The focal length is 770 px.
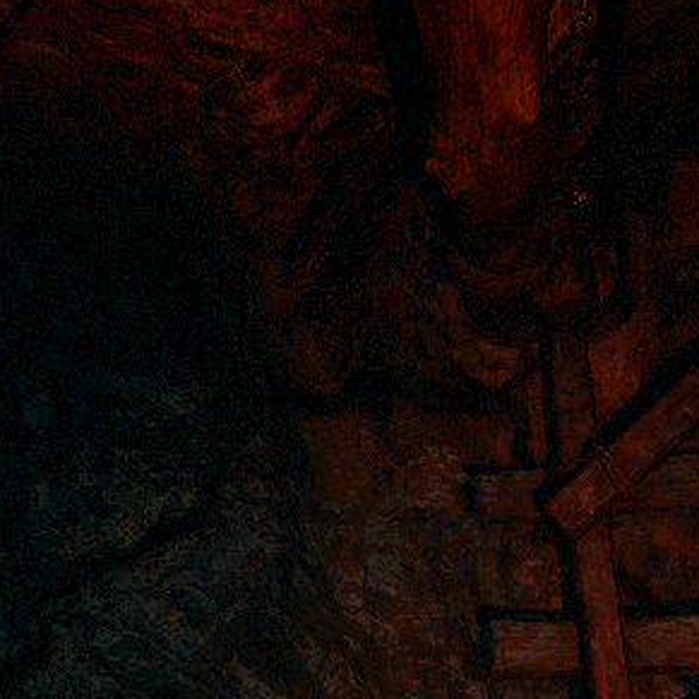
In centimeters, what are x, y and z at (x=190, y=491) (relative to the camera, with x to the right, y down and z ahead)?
(-92, 84, 443)

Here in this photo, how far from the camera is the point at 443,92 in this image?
2414 mm

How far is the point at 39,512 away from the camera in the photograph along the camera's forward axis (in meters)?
4.48

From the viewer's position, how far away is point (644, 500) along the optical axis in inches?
134

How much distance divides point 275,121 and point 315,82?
23 centimetres

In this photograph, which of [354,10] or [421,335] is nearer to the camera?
[354,10]

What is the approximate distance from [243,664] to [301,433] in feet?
4.26

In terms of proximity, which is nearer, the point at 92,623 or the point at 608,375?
the point at 608,375

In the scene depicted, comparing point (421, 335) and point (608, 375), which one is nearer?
point (608, 375)

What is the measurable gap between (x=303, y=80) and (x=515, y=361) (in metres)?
1.58

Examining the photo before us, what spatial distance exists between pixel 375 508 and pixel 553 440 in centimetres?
99

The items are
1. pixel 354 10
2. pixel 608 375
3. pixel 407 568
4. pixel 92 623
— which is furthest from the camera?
pixel 92 623

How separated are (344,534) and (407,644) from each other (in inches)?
25.4

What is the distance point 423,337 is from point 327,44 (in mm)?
1442

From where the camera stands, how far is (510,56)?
2.21 m

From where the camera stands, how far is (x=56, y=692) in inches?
162

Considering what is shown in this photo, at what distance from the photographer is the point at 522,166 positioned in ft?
8.58

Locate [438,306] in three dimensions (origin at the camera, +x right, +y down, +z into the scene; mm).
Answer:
(440, -194, 3806)

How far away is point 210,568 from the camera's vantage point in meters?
4.25

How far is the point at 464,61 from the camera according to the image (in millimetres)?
2242

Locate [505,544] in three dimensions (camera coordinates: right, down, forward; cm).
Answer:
(78, 98, 372)

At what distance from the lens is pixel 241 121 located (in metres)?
3.38

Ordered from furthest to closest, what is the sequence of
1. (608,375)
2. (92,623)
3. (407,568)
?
(92,623)
(407,568)
(608,375)
